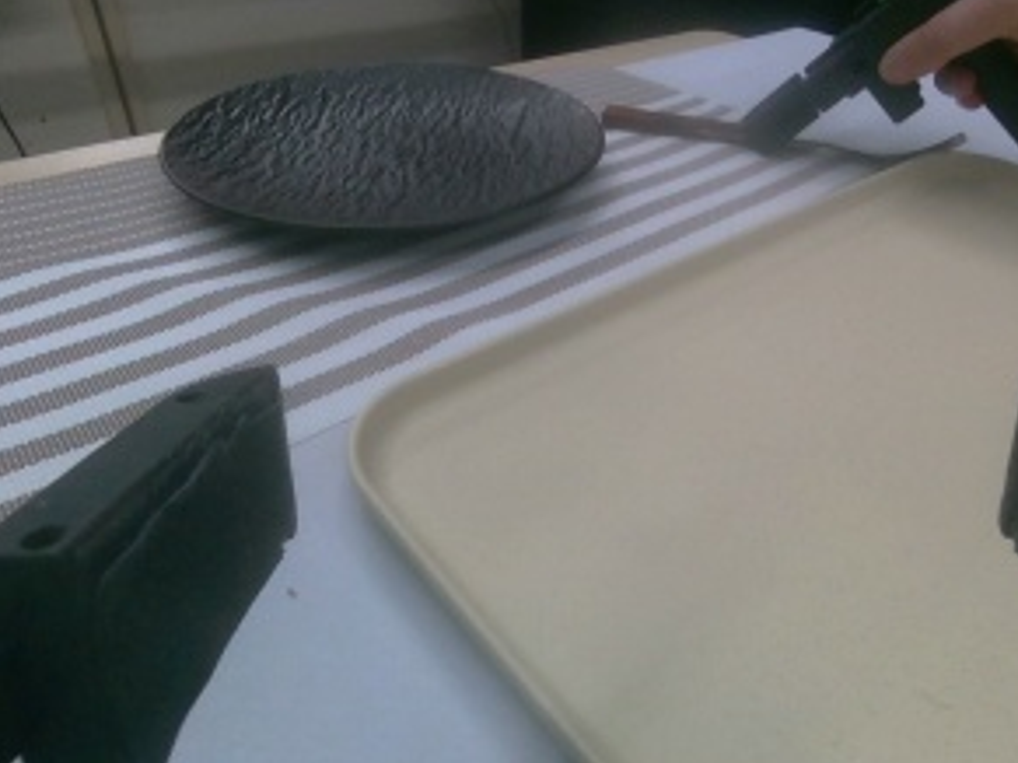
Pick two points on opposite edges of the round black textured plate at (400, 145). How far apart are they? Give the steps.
Actual span ~ 20.4 cm
Edge pixels: (162, 158), (599, 135)
Span in the image = sqrt((599 - 162)**2 + (158 - 135)**2) = 438 px
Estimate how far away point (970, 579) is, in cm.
19.6
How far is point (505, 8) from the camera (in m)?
1.751
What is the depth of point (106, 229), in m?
0.328
